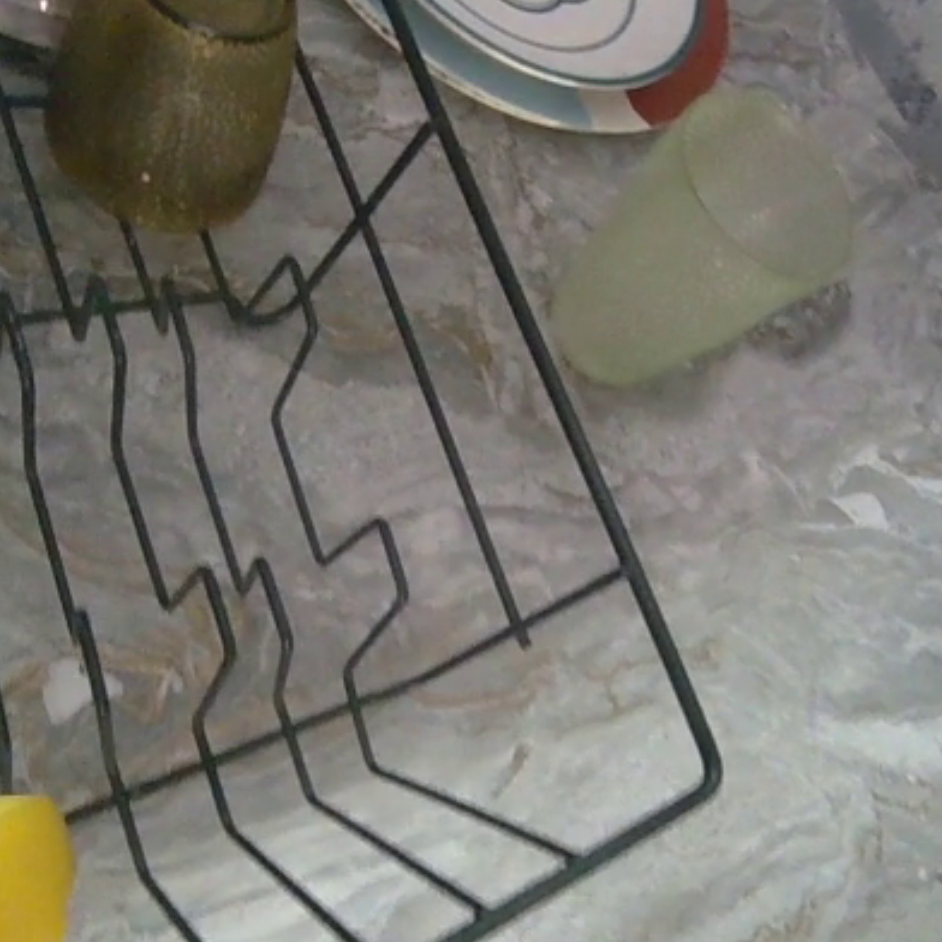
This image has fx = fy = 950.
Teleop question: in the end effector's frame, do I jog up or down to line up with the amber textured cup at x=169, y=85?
Up
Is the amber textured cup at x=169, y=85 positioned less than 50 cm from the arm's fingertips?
Yes
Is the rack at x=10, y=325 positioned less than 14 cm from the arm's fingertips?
No
